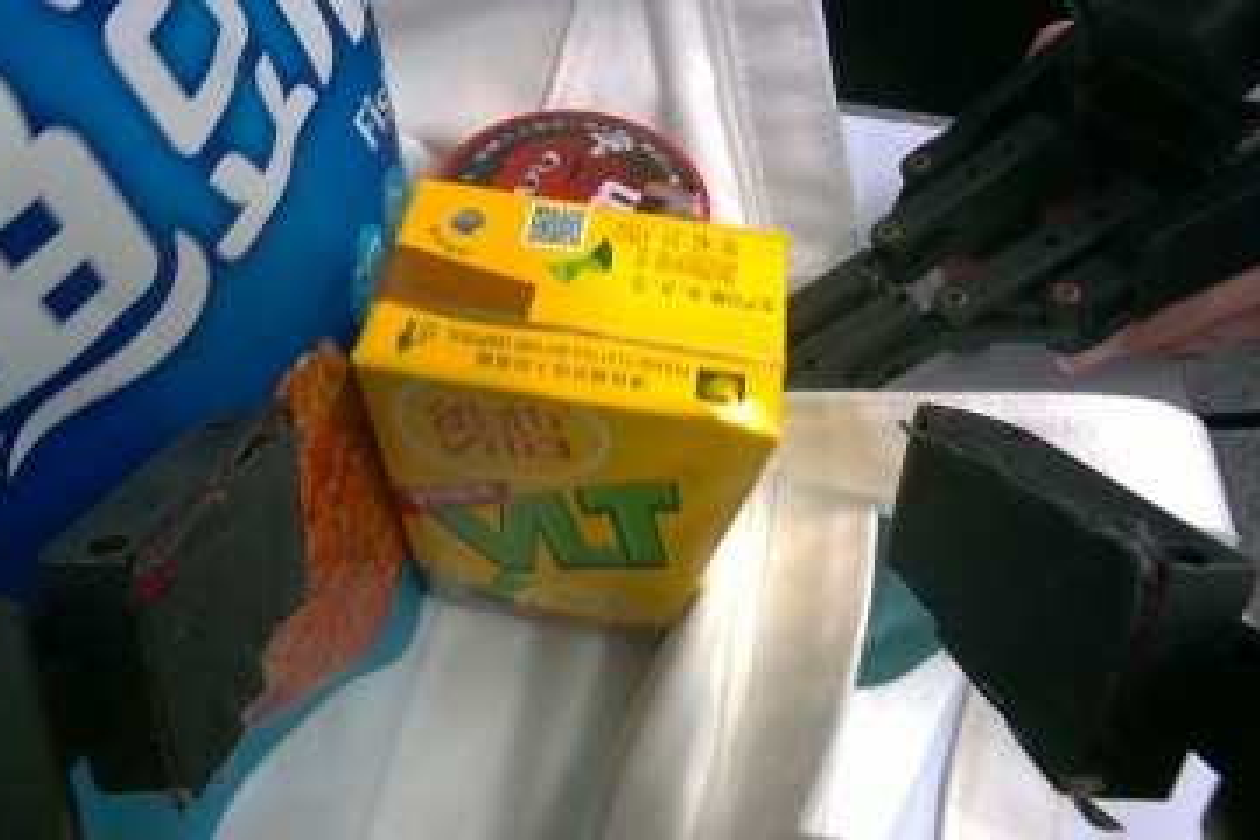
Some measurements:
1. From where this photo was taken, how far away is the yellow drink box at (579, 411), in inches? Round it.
Approximately 4 in.
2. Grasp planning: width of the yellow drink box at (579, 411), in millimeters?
It measures about 63 mm.
